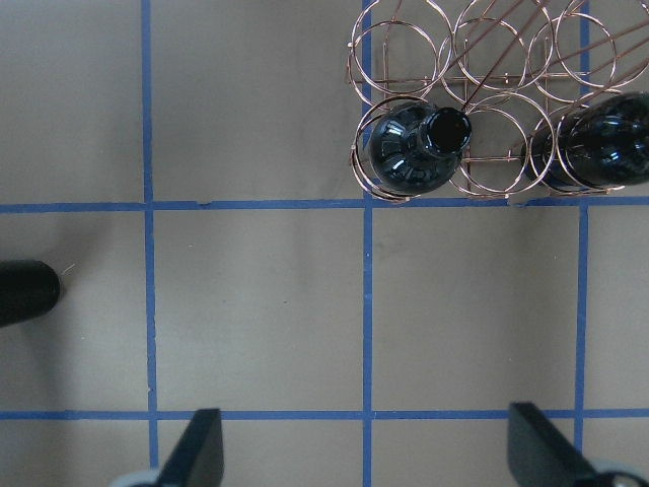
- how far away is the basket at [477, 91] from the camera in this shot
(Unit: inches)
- Somewhere near 19.8 in.
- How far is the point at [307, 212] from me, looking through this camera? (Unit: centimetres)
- 52.1 cm.
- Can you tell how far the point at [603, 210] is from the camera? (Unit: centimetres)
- Looks like 51.6 cm.
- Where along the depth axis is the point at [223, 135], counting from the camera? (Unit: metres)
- Roughly 0.518 m.
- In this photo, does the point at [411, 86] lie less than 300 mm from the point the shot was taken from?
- no
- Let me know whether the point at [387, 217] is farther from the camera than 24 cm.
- yes
